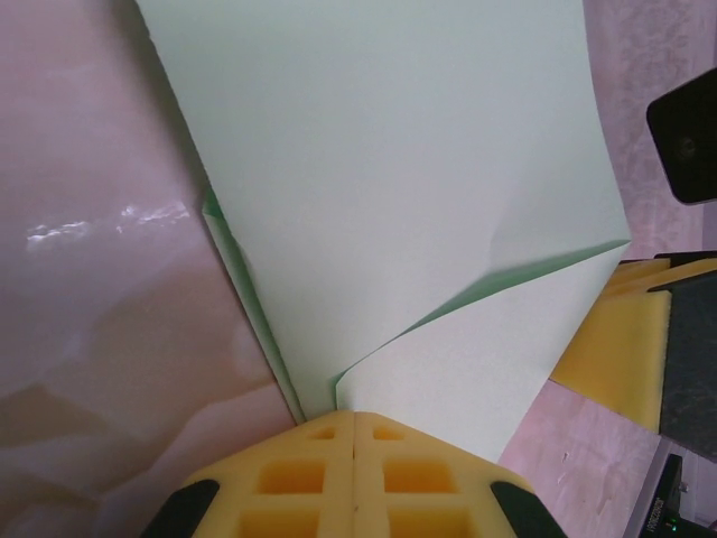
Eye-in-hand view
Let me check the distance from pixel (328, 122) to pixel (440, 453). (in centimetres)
6.0

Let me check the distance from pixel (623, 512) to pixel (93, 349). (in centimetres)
38.2

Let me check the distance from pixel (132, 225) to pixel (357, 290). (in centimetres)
4.4

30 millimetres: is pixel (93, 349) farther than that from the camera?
yes

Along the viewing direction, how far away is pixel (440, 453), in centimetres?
7.2

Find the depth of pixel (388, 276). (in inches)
3.7

